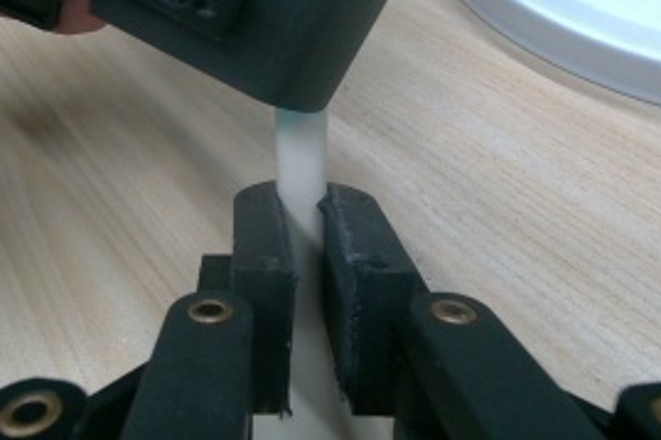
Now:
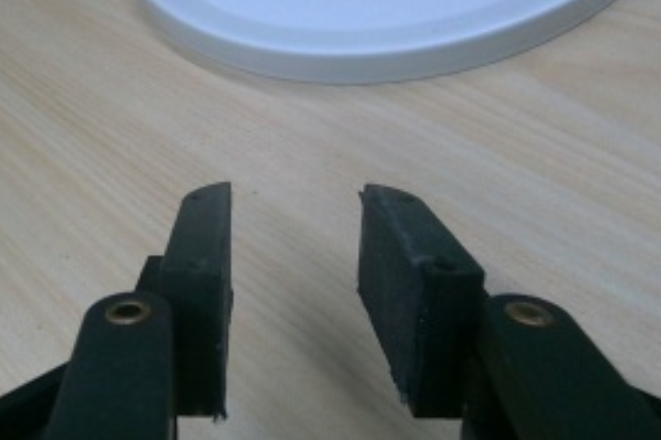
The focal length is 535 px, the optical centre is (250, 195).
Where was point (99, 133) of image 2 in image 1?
[420, 150]
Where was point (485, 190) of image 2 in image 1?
out of view
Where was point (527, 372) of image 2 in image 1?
on the gripper
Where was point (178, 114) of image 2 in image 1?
[535, 140]
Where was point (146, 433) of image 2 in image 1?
on the gripper
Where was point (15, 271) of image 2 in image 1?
hidden
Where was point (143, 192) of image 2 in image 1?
[501, 241]
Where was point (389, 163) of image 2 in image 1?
out of view
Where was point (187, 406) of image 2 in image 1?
on the gripper
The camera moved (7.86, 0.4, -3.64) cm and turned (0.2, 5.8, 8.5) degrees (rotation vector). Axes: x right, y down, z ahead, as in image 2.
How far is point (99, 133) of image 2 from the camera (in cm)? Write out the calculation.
Match in image 1: (420, 150)
Lens distortion: small
Without the rotation = (420, 150) rotated by (-0.2, -5.8, -8.5) degrees = (354, 133)
Disparity in x = 354 - 99 = 255 px
Pixels from centre = 354 - 250 = 104 px
Depth = (focal length * move right - pixels from centre * move ahead) / disparity = (535 * 7.86 - 104 * (-3.64)) / 255 = (4205.1 - (-378.56)) / 255 = 4583.66 / 255 = 18.0 cm
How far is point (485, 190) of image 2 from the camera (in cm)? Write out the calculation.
Match in image 1: out of view, so can't triangulate
Depth ~ 14.0 cm
